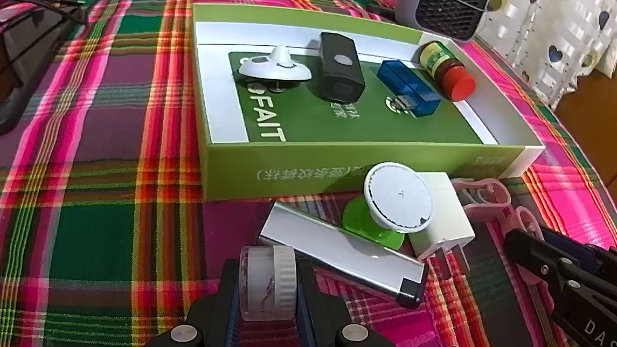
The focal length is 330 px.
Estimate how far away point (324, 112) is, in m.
0.200
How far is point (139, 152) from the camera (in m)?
0.159
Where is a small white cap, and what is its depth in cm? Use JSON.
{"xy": [268, 284], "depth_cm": 10.4}
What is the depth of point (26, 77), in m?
0.172
